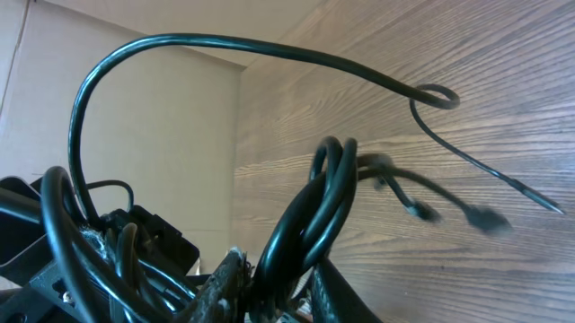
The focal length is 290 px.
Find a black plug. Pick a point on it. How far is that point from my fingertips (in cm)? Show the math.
Where the fingertips would meet: at (284, 267), depth ~ 9.5 cm
Black plug: at (483, 219), depth ~ 35.8 cm
Forward = object depth - fingertip depth = 35.8 - 9.5 = 26.3 cm
Right of the fingertips ~ 24.7 cm
Down from the fingertips ~ 3.9 cm
Distance = sqrt(forward**2 + right**2 + down**2) = sqrt(26.3**2 + 24.7**2 + 3.9**2) = 36.3 cm
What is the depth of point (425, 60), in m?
0.453
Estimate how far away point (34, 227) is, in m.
0.180
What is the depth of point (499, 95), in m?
0.358
